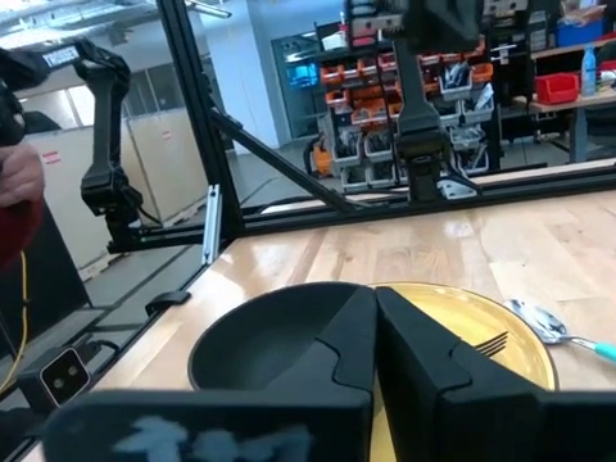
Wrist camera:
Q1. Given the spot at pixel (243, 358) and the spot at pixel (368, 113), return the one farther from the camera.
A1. spot at pixel (368, 113)

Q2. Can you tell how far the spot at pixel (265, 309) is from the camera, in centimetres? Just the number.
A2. 34.3

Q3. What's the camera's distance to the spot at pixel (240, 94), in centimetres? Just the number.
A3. 511.8

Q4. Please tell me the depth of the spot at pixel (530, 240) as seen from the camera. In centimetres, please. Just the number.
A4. 53.1

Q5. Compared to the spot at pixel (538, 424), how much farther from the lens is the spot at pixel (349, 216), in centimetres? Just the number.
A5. 70.2

